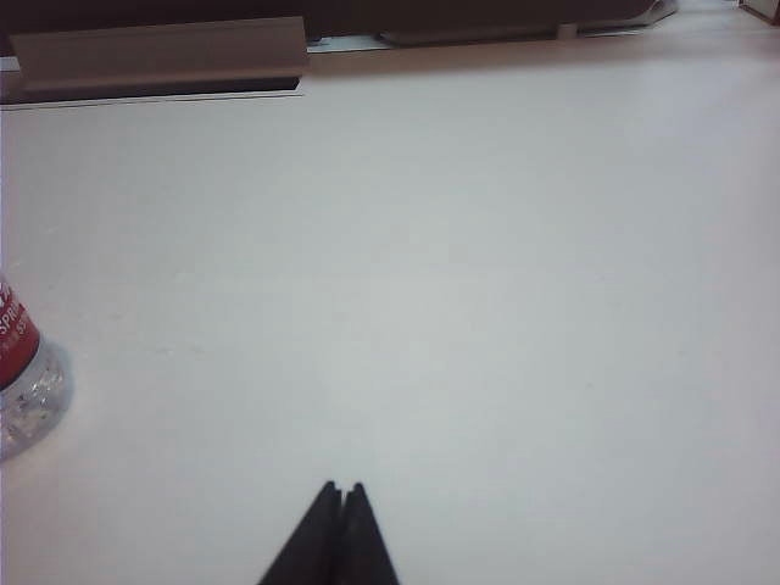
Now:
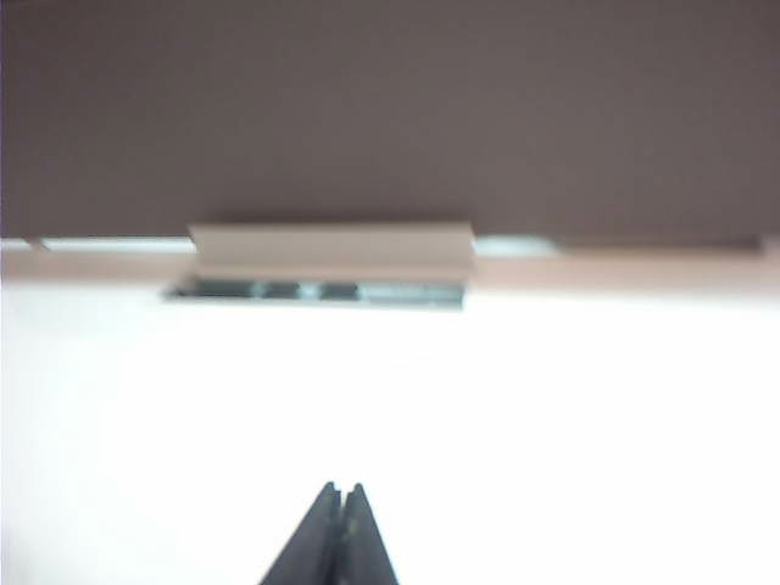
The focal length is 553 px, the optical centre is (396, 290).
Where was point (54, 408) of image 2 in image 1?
out of view
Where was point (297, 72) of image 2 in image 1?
out of view
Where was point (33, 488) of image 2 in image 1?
out of view
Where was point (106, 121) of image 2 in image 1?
out of view
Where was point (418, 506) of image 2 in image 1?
[239, 187]
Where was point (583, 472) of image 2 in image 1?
[381, 155]
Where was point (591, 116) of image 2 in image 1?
out of view
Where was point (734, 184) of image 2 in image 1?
out of view
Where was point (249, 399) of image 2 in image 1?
[78, 149]
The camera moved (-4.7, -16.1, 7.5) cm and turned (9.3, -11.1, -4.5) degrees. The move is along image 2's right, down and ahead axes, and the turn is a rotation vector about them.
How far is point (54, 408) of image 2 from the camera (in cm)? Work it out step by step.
Match in image 1: out of view, so can't triangulate
Depth ≈ 53.4 cm
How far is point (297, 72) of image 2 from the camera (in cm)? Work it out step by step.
Match in image 1: out of view, so can't triangulate
Depth ≈ 62.6 cm
